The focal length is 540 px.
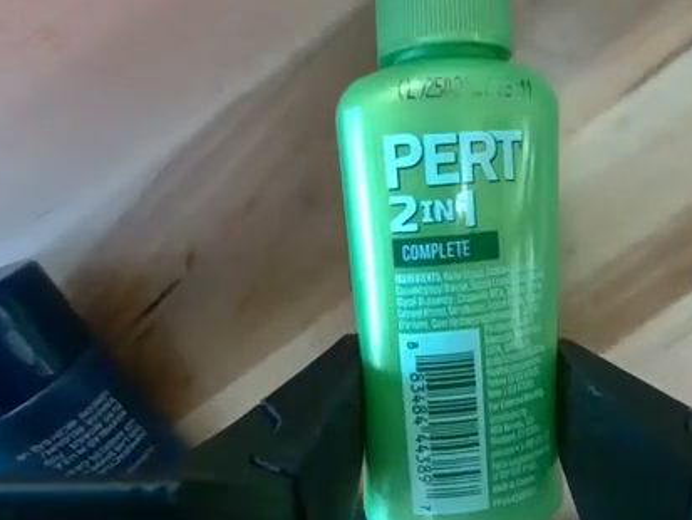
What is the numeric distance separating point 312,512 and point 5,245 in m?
0.077

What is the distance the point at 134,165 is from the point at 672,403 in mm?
97

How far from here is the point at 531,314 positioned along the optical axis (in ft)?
0.265

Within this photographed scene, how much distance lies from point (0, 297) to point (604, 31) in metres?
0.113

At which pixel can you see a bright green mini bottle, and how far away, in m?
(449, 257), 0.078 m

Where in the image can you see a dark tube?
[2,364]

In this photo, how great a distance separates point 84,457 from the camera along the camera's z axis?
3.63 inches

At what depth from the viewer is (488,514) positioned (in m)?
0.082

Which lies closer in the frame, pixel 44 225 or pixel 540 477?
pixel 540 477

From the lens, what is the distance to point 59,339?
9.3 centimetres

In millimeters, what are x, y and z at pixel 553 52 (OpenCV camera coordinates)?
(39, -39, 99)

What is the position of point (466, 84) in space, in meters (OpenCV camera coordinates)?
(0.017, -0.024, 0.075)

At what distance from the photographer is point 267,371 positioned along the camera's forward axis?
110 mm

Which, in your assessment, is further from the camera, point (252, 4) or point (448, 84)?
point (252, 4)

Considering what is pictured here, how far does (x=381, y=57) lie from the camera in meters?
0.084

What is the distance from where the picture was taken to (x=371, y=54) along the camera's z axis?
99mm

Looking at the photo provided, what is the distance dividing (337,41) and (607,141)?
0.179ft

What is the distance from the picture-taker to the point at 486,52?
3.14 inches
